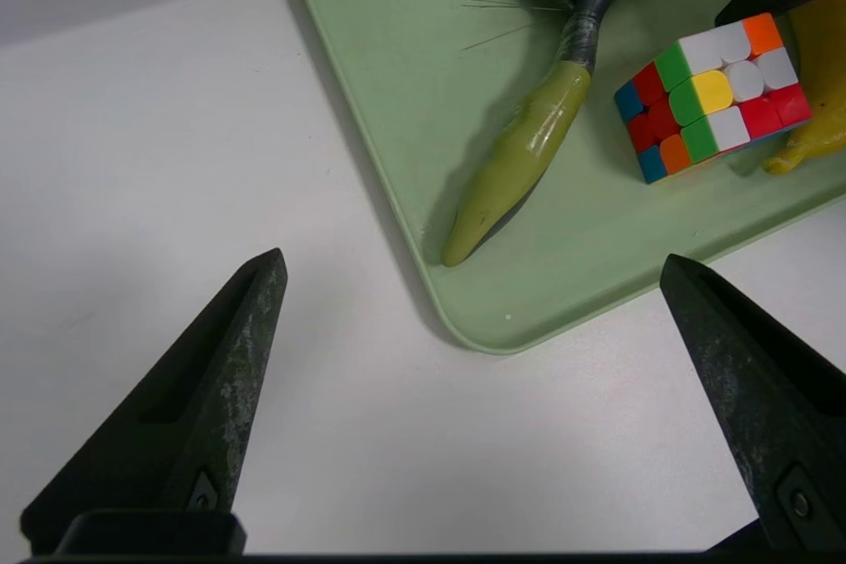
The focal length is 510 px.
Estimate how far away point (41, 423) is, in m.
0.217
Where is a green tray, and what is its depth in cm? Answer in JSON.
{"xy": [571, 259], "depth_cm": 26.6}
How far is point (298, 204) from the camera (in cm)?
24.6
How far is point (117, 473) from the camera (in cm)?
6.6
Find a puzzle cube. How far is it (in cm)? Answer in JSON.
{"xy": [714, 99], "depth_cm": 22.4}
